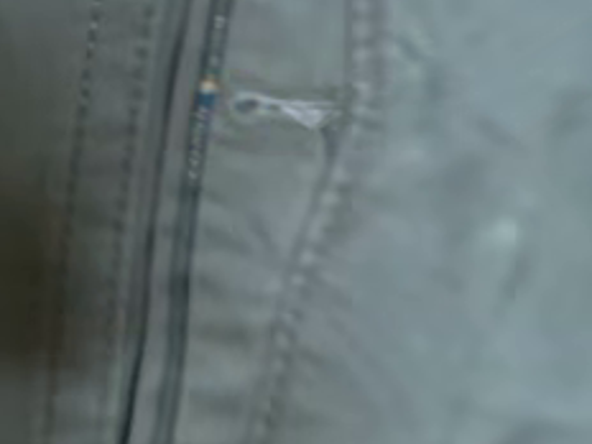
real distance the point at 348,289 to the point at 149,57: 5.4 centimetres
Distance (the point at 583,409, the point at 3,353): 11.0 centimetres
Euclidean the point at 182,394–the point at 31,1: 7.1 centimetres
